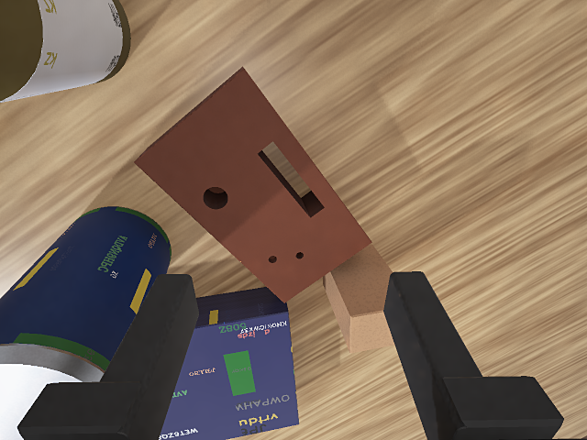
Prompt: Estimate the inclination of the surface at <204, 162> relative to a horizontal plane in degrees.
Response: 0

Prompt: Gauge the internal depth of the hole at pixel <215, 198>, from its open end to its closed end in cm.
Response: 2.5

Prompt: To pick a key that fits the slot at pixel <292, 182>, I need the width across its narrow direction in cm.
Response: 1.1

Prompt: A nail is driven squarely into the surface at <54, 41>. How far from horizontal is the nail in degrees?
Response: 0

